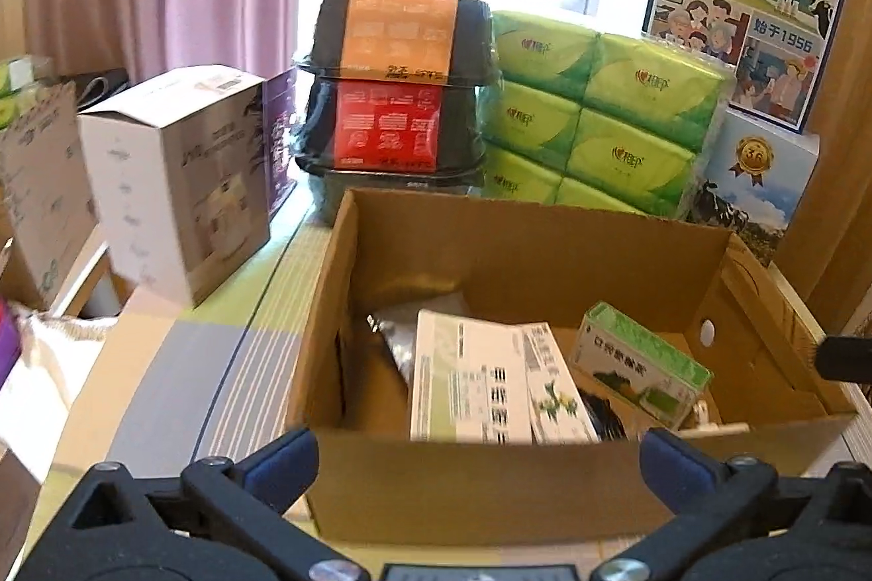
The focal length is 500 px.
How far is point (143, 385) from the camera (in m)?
0.333
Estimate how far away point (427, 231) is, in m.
0.377
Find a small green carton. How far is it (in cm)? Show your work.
Location: (624, 355)
Edge pixels: (617, 394), (656, 335)
Size in pixels = √((656 − 617)² + (394 − 335)²) = 71 px
True size ≈ 5.9 cm
Depth = focal length × true size / size in pixels = 500 × 5.9 / 71 = 41.5 cm
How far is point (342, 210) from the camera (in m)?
0.328
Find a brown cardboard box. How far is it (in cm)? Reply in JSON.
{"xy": [521, 262], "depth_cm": 40.4}
